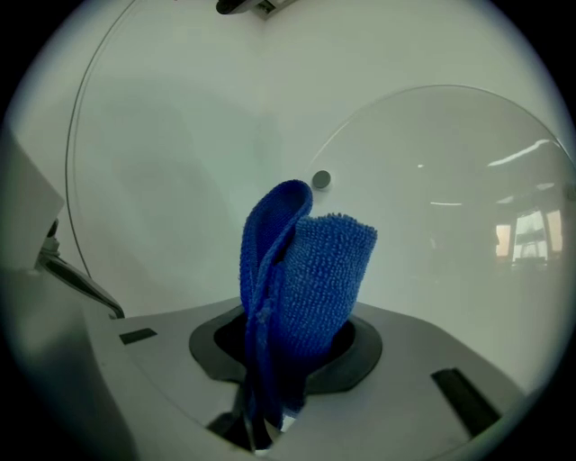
How far off is the small grey bumper @ (321, 179) from whoever took this picture?

16.2 inches

How far off is the cloth @ (301, 280) from whoever took this picture?

2.2 inches

How far off is point (251, 269) from whoever took this picture?

3.0 inches

